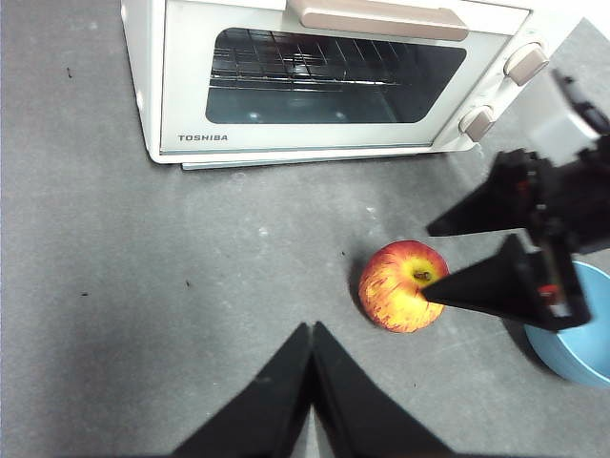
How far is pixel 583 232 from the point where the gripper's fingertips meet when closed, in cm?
23.1

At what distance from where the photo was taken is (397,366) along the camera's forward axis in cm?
37.0

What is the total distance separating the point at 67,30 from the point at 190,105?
24.5 centimetres

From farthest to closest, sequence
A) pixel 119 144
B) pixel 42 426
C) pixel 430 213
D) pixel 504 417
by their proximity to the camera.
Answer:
pixel 430 213, pixel 119 144, pixel 504 417, pixel 42 426

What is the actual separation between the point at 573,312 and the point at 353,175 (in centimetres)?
26.7

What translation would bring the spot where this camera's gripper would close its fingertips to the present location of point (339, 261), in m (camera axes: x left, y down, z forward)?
(-0.025, 0.001, 0.287)

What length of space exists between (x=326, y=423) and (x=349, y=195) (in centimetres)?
37.9

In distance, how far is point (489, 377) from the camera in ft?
1.286

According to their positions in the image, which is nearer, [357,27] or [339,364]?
[339,364]

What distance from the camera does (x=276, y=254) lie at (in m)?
0.393

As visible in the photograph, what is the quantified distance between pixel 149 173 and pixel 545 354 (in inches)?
15.56

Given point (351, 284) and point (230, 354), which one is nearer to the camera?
point (230, 354)

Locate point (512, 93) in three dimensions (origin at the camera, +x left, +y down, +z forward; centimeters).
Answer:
(-20.4, -13.9, 44.4)

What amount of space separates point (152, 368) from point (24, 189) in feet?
0.600

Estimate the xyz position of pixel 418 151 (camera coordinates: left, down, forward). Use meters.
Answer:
(-0.120, -0.088, 0.489)

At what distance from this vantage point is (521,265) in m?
0.276

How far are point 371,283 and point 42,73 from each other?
37.3cm

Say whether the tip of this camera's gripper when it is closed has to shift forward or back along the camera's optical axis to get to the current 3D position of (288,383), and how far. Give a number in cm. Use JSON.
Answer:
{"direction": "back", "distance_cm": 3.6}

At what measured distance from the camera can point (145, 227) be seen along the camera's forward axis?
366mm

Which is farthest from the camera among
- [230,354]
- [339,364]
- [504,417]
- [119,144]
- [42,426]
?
[119,144]

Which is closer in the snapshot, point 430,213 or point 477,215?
point 477,215

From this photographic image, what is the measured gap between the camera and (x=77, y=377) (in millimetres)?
292

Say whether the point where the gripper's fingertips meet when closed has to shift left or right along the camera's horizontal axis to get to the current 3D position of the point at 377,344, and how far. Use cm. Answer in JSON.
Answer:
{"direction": "right", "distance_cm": 5.6}

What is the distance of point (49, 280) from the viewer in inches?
12.58

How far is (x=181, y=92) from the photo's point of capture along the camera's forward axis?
320 millimetres

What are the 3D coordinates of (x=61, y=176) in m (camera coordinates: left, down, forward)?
(0.212, -0.045, 0.368)

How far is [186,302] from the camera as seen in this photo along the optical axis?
34.2 centimetres
